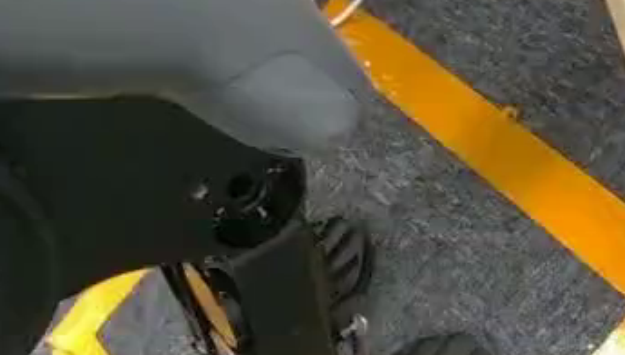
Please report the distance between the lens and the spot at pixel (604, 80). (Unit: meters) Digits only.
0.751
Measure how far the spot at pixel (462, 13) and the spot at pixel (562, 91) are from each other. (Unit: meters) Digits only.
0.165
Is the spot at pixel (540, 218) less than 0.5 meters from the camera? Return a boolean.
false
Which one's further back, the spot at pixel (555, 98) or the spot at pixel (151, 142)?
spot at pixel (555, 98)
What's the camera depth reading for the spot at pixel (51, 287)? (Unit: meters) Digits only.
0.267
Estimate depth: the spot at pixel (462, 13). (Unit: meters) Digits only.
0.879
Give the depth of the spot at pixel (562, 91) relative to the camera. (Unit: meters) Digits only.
0.769
